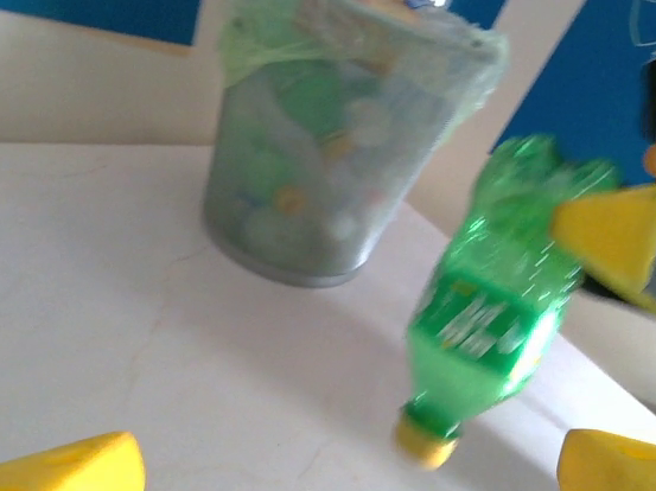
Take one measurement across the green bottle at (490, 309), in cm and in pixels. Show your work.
Actual size ≈ 15.1 cm
Endpoints: (420, 461), (561, 160)
Apparent size = √((561 - 420)² + (461 - 160)²) = 332 px
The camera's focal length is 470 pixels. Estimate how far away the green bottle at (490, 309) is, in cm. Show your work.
Distance from the camera = focal length · actual size / apparent size = 470 · 15.1 / 332 = 21.4 cm
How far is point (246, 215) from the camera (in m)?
0.478
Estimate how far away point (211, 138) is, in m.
0.719
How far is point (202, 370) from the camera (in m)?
0.387
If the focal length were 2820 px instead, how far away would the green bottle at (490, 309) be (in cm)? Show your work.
Distance from the camera = focal length · actual size / apparent size = 2820 · 15.1 / 332 = 128.3 cm
